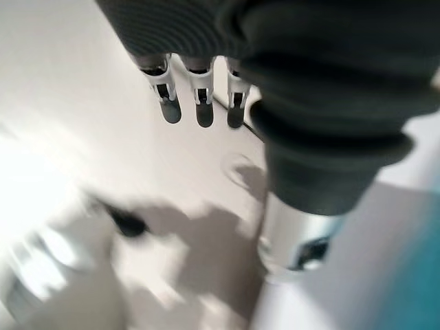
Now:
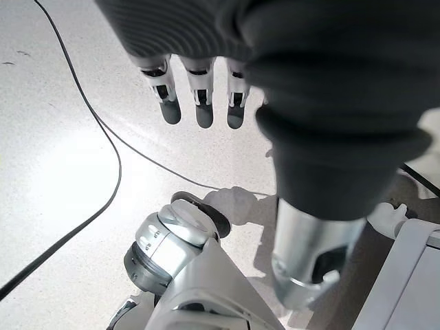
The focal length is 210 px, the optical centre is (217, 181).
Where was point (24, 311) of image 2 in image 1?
out of view
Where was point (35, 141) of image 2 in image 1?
out of view
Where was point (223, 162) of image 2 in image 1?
[139, 152]
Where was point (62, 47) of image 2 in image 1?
out of view
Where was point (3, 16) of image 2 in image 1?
out of view
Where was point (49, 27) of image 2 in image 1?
out of view
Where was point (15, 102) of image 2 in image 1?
out of view
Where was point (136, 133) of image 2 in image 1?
[36, 111]
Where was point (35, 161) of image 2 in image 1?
out of view
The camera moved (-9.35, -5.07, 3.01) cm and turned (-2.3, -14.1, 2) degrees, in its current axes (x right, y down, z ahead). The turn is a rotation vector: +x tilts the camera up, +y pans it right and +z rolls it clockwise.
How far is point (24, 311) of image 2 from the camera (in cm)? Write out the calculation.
Match in image 1: out of view, so can't triangulate
Depth ≈ 56.3 cm
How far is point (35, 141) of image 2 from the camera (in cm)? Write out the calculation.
Match in image 1: out of view, so can't triangulate
Depth ≈ 58.2 cm
